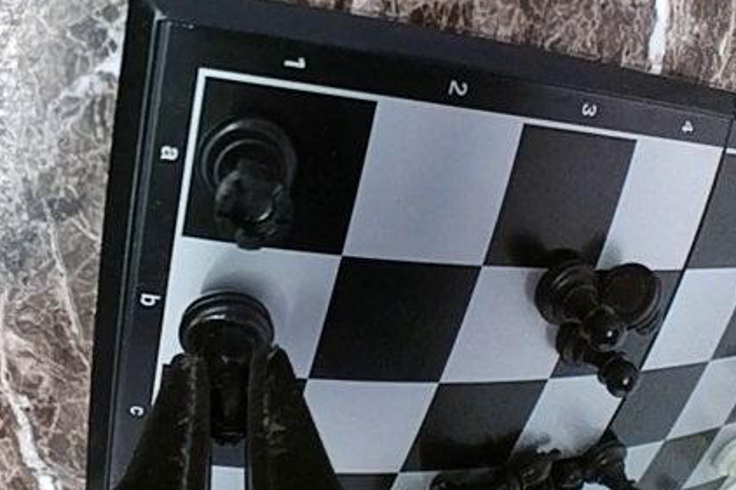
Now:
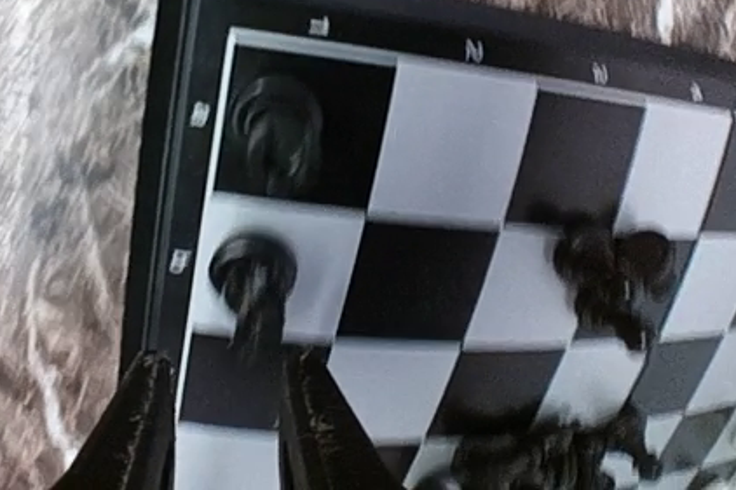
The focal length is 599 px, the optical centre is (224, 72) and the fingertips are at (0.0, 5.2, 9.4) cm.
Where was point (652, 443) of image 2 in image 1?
[633, 469]
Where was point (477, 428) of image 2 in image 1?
[453, 460]
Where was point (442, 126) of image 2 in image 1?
[422, 165]
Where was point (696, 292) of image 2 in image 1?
[681, 322]
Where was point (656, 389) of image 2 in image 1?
[637, 417]
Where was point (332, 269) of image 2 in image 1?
[306, 309]
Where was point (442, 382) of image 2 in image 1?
[419, 416]
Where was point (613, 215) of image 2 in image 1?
[597, 250]
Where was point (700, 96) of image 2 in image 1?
[690, 128]
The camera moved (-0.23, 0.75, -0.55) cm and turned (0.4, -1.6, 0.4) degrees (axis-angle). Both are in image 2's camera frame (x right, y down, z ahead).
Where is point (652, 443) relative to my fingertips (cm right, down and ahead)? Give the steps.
In image 1: (633, 469)
Lens distortion: too large to triangulate
Depth ≈ 13.2 cm
Right of the camera ≈ 13.8 cm
Down from the camera ≈ 11.9 cm
Offset = (right, down, depth) − fingertips = (13.8, 11.9, 13.2) − (0.0, 5.2, 9.4) = (13.8, 6.7, 3.8) cm
Between the fingers? no
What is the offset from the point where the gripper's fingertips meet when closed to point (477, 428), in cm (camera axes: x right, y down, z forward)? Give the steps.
In image 1: (453, 460)
Lens distortion: too large to triangulate
Depth ≈ 12.8 cm
Right of the camera ≈ 6.6 cm
Down from the camera ≈ 9.3 cm
Offset = (right, down, depth) − fingertips = (6.6, 9.3, 12.8) − (0.0, 5.2, 9.4) = (6.6, 4.1, 3.4) cm
Between the fingers? no
